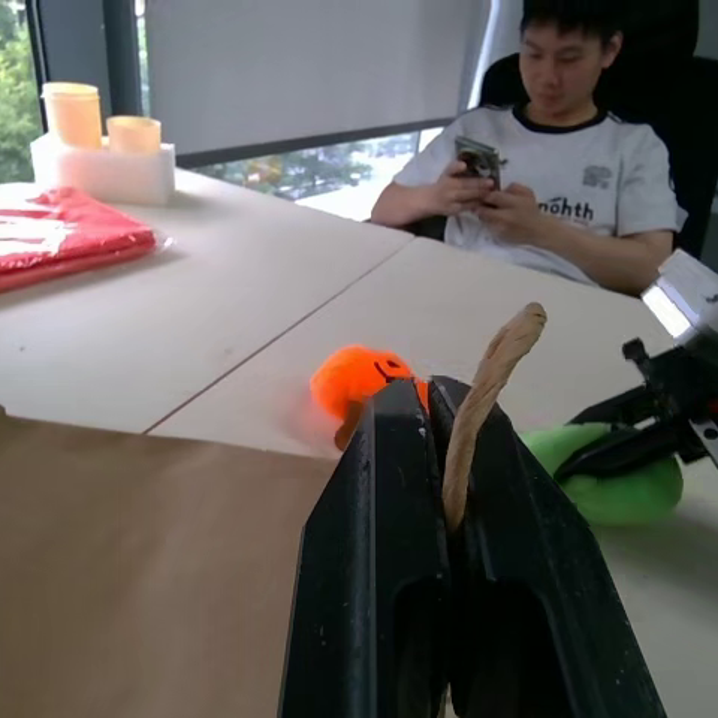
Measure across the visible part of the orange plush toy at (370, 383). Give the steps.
Real size ~ 5.7 cm
Opposite edges: (325, 408), (407, 365)
Size in the image = sqrt((407 - 325)**2 + (408 - 365)**2) = 93 px
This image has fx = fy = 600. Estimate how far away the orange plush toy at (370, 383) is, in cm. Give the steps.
Depth = focal length * real size / size in the image = 600 * 5.7 / 93 = 36.8 cm
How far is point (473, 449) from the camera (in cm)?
6.9
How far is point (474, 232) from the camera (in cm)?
104.8
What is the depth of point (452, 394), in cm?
8.0
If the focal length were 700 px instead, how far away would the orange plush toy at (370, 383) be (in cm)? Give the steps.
Depth = focal length * real size / size in the image = 700 * 5.7 / 93 = 42.9 cm
